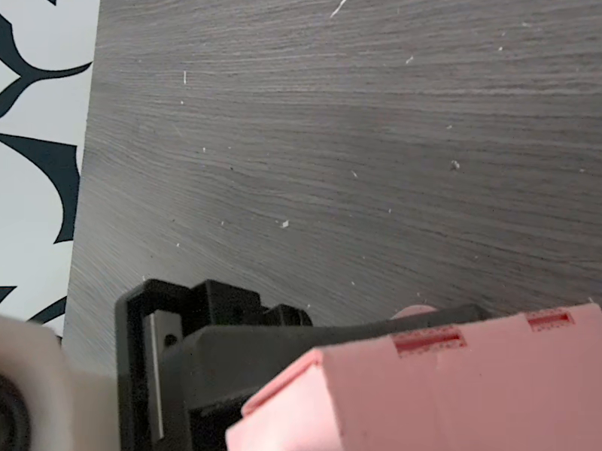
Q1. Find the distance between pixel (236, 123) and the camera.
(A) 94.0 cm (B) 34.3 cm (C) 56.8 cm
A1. B

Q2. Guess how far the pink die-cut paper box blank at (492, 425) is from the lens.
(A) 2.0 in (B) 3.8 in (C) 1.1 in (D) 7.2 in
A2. B

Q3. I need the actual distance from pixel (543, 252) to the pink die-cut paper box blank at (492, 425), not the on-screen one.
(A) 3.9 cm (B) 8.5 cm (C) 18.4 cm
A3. B

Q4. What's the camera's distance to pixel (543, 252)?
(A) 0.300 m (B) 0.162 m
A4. B

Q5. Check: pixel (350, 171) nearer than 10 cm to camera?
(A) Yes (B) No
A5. B

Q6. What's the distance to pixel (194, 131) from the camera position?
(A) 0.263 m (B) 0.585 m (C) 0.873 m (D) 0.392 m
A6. D

